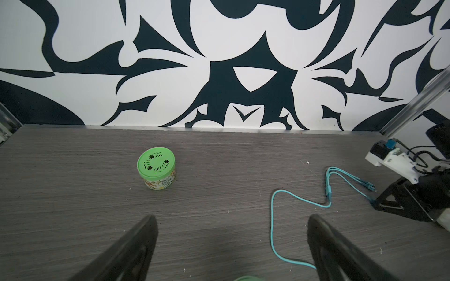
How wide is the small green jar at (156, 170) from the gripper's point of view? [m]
around 0.066 m
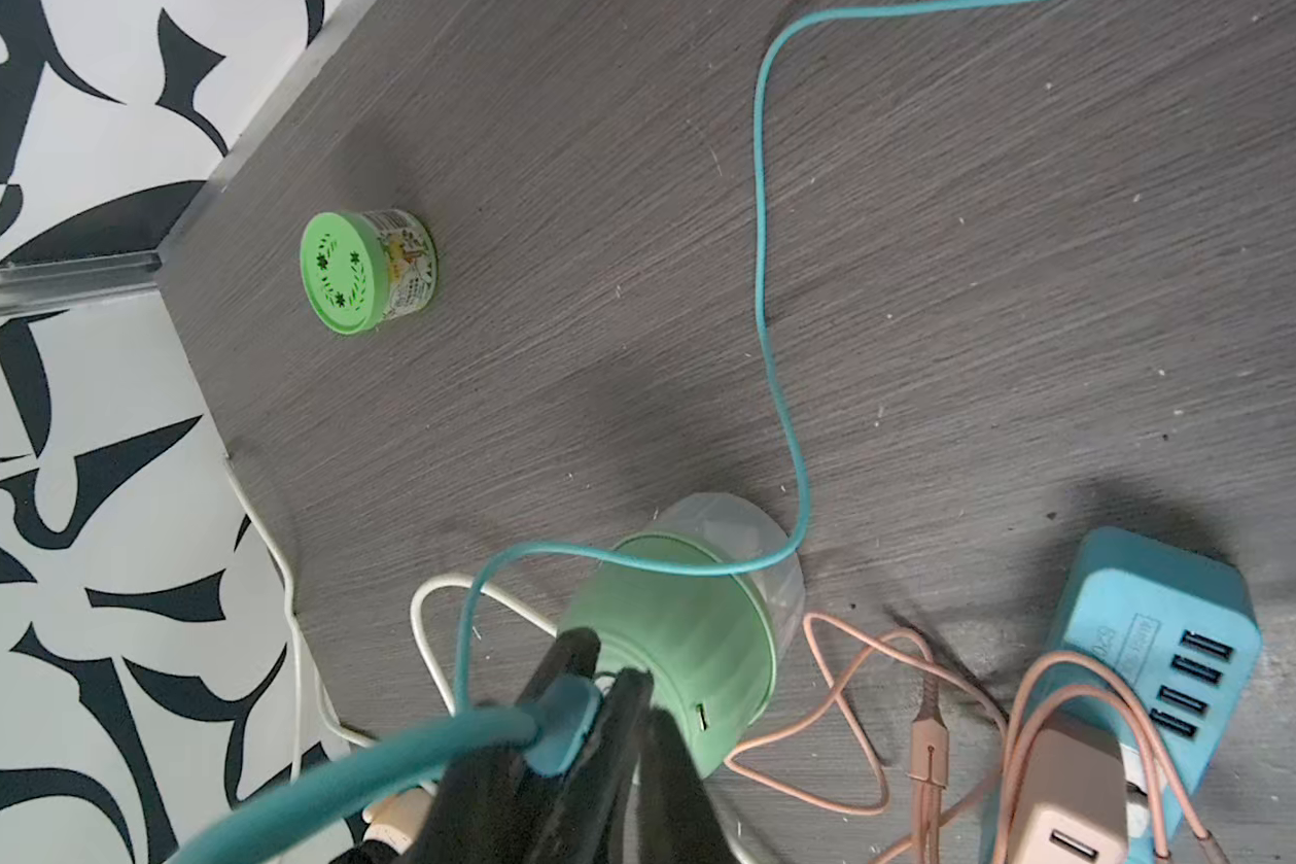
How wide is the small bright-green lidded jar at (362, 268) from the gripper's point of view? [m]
around 0.084 m
